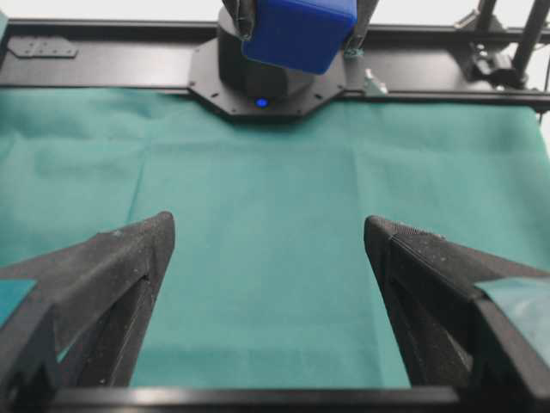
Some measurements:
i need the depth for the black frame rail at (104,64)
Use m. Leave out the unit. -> 0.749
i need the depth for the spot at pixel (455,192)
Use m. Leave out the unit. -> 0.587
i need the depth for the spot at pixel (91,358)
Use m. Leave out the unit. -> 0.126
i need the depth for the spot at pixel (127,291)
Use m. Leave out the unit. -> 0.138
